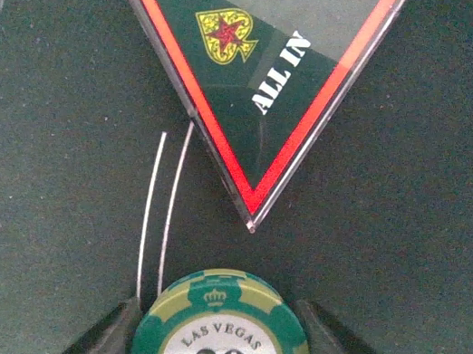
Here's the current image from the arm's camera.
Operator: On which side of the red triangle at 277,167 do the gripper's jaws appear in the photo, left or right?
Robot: left
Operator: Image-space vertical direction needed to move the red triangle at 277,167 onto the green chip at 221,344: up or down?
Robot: down
